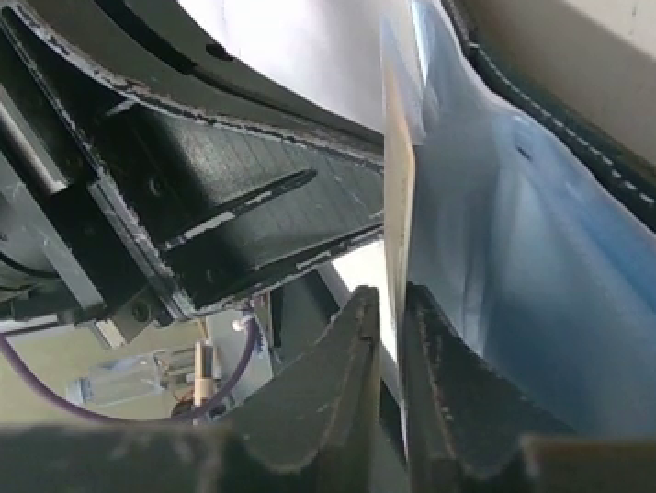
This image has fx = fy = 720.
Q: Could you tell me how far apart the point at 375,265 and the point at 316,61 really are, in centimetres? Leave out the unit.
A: 9
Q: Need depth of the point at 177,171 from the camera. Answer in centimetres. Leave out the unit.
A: 20
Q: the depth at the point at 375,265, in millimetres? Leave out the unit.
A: 282
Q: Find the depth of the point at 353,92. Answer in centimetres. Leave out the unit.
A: 26
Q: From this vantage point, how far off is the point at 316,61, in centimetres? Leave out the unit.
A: 30
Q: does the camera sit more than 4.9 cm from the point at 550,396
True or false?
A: true
